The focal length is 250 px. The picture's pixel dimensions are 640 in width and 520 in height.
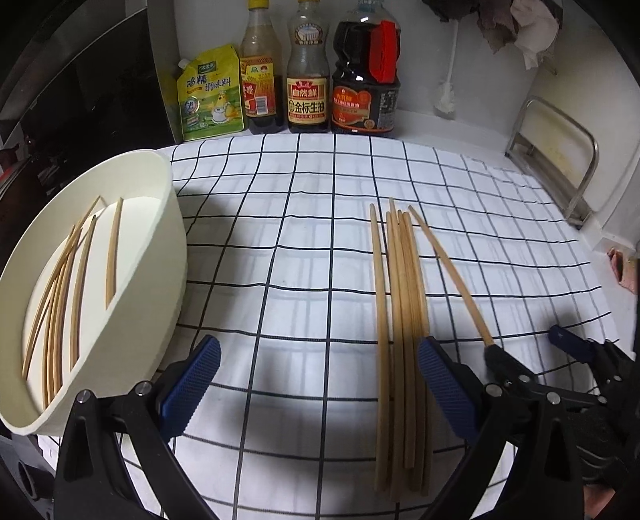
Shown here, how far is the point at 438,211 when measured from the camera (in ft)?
0.792

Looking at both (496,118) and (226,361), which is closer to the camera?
(226,361)

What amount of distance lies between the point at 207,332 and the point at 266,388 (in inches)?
2.28

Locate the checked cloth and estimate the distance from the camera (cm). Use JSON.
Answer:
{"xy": [304, 248], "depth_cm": 20.4}

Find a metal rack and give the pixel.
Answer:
(560, 160)

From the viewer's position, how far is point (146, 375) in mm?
112

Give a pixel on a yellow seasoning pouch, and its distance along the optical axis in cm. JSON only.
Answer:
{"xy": [210, 96], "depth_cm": 33.2}

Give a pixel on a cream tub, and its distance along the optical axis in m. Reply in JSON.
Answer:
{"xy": [132, 304], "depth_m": 0.090}

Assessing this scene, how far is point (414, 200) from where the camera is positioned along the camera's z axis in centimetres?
25.0

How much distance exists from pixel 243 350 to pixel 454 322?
154 millimetres

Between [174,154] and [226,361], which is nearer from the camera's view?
[226,361]

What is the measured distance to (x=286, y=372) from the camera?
14.1cm

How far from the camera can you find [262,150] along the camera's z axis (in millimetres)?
292

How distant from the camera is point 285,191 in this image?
0.255 meters

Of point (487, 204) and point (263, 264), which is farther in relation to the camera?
point (487, 204)

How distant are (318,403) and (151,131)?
0.487 m

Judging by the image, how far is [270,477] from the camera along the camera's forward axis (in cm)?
9.6

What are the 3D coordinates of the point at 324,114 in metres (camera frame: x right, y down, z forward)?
(0.007, -0.225, 0.333)

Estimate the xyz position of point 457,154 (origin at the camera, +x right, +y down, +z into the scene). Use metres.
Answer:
(0.200, -0.156, 0.296)

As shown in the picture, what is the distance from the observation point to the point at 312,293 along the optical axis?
0.178 meters

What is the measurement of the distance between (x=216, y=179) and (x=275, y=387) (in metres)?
0.249

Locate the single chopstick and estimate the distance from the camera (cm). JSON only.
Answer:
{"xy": [456, 276], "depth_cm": 18.9}
